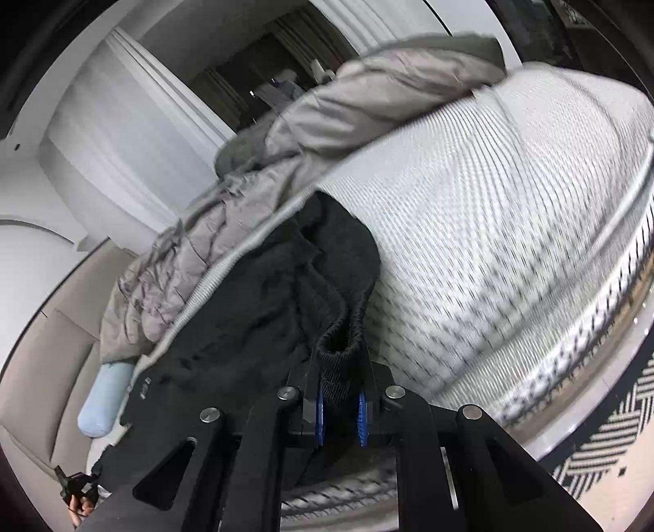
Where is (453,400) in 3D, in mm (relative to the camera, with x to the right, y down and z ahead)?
(83, 83, 148)

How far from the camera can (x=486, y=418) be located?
0.061m

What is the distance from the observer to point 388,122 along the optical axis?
0.503 m

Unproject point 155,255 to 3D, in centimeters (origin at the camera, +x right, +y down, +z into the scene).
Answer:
(-86.7, -12.4, 98.2)

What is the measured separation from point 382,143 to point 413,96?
0.444ft

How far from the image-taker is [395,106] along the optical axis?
0.450 metres

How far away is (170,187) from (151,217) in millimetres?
303

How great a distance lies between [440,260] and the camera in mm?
192

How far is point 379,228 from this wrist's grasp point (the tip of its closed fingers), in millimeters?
197

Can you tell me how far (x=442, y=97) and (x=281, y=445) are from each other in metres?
0.605

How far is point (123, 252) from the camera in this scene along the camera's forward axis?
1.697m

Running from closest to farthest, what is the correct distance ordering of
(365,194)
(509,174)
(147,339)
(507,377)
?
(507,377)
(509,174)
(365,194)
(147,339)

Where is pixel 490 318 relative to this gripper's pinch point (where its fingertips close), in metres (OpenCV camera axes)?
(0.102, -0.012, 0.014)

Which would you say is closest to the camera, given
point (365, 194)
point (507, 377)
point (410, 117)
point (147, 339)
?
point (507, 377)

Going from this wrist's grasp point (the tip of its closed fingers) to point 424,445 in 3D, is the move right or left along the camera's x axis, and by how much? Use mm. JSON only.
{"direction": "right", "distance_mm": 23}

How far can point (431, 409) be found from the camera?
6.9 cm

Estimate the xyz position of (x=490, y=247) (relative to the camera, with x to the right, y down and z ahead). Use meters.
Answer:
(0.117, -0.025, 0.162)

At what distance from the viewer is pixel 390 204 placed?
314 mm

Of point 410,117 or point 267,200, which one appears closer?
point 410,117

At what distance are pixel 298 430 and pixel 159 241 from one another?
1.285m

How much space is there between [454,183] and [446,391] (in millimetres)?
214

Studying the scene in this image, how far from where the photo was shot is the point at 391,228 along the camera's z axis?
0.903ft

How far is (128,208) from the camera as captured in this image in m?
1.550

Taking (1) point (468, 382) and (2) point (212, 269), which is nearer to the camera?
(1) point (468, 382)

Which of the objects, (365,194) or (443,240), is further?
(365,194)

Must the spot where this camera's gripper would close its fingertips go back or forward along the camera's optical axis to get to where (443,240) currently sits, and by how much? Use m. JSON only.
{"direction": "forward", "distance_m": 0.076}

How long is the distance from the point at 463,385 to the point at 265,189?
72.2cm
